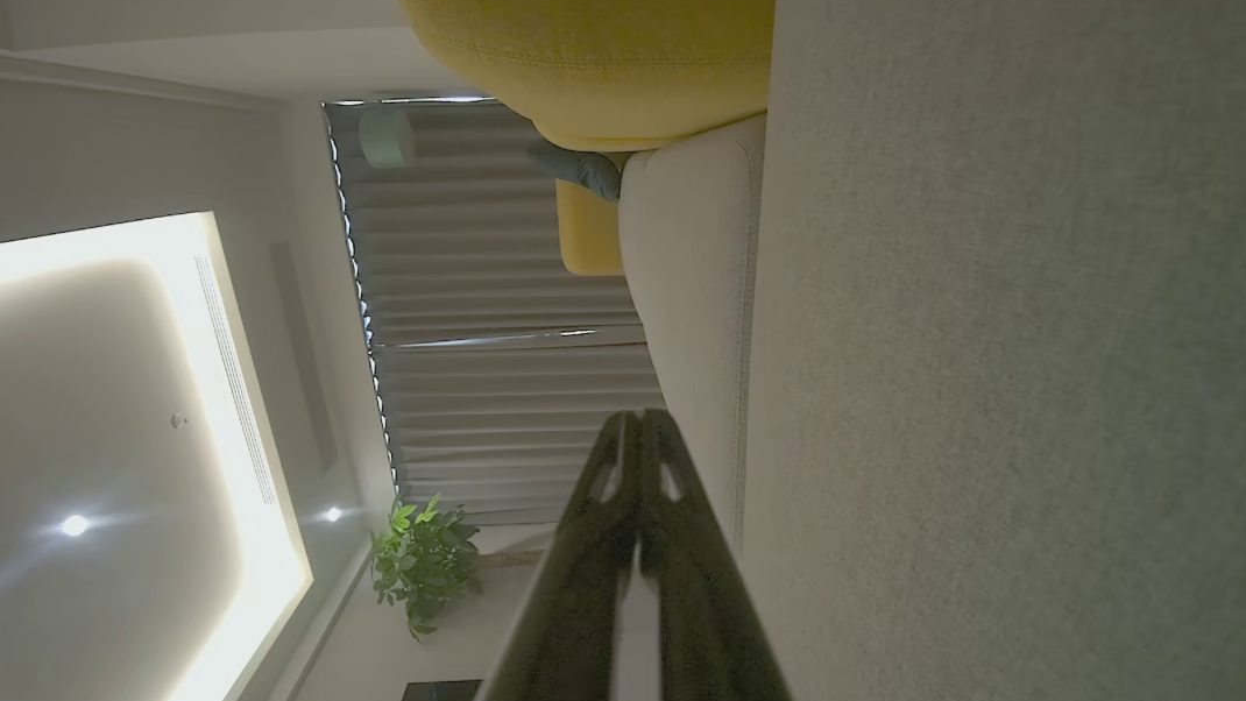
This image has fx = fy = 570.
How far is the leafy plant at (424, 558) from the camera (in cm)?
360.6
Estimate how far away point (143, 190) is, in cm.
242.3
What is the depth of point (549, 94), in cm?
55.0
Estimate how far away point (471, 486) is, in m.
4.366
